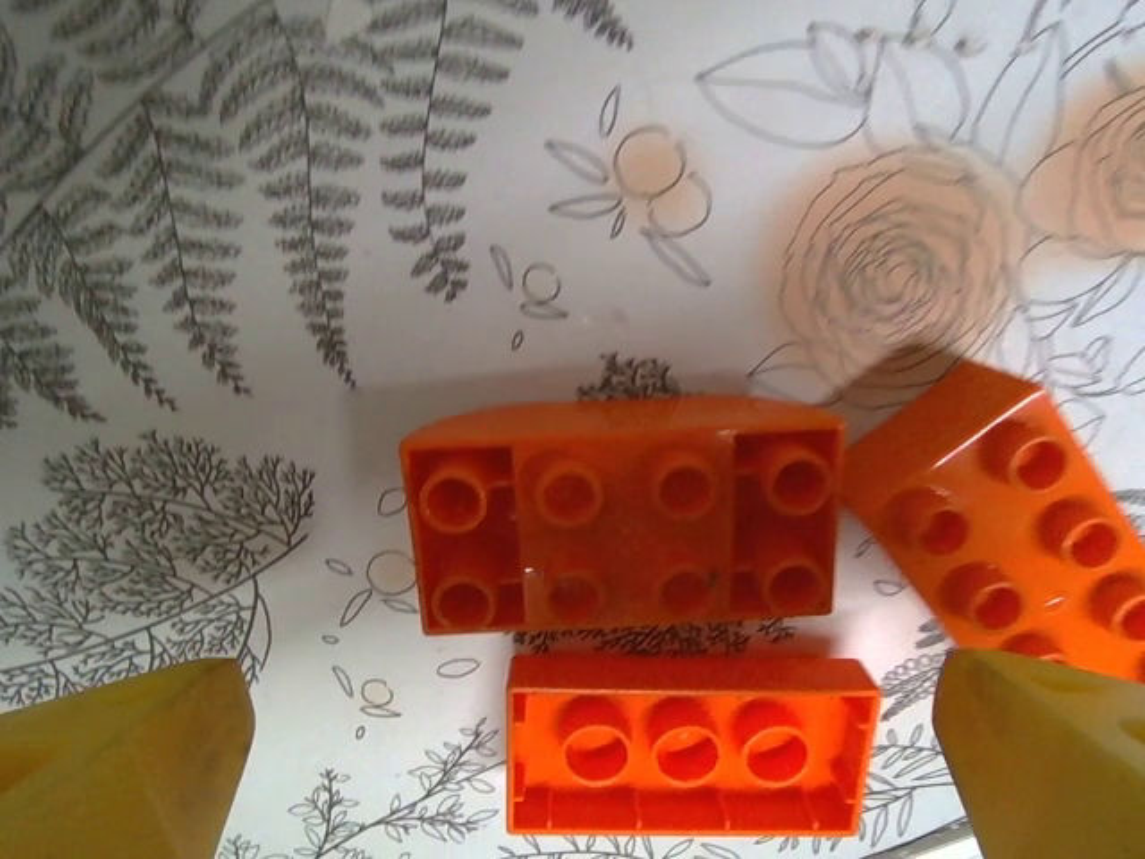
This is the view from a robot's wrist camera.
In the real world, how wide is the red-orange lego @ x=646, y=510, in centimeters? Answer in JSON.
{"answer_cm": 3}

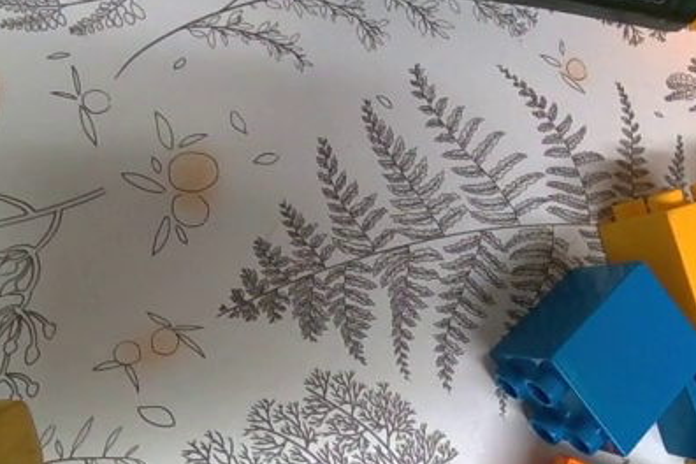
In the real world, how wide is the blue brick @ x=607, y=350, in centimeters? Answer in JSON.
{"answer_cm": 5}

